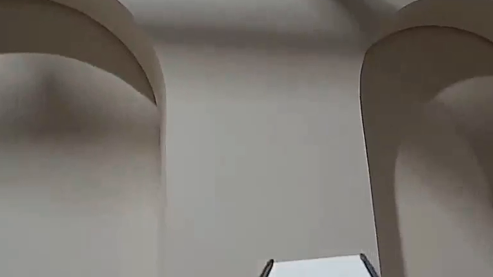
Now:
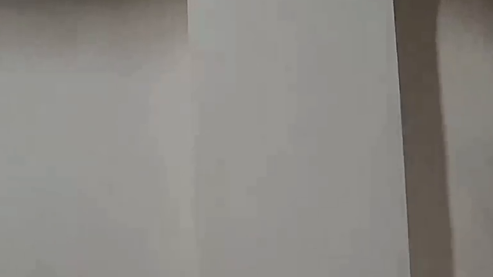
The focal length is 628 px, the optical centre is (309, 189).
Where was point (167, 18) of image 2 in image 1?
[130, 165]
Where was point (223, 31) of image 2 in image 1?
[202, 181]
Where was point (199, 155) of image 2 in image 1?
out of view
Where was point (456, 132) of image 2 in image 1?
out of view
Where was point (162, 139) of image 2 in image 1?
out of view
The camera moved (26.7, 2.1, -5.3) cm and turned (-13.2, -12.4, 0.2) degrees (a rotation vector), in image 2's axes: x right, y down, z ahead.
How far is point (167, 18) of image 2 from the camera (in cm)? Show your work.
In image 1: (130, 165)
Lens distortion: small
Corrected for the turn = (130, 165) rotated by (13.2, 12.4, -0.2) degrees = (267, 20)
Parallax in x = 267 - 167 = 100 px
Pixels from centre = 267 - 309 = -42 px
Depth = (focal length * move right - pixels from centre * move ahead) / parallax = (628 * 26.7 - (-42) * (-5.3)) / 100 = (16767.6 - 222.6) / 100 = 16545 / 100 = 165.4 cm
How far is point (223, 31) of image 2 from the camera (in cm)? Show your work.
In image 1: (202, 181)
Lens distortion: small
Corrected for the turn = (202, 181) rotated by (13.2, 12.4, -0.2) degrees = (338, 34)
Parallax in x = 338 - 223 = 115 px
Pixels from centre = 338 - 309 = 29 px
Depth = (focal length * move right - pixels from centre * move ahead) / parallax = (628 * 26.7 - 29 * (-5.3)) / 115 = (16767.6 - (-153.7)) / 115 = 16921.3 / 115 = 147.1 cm
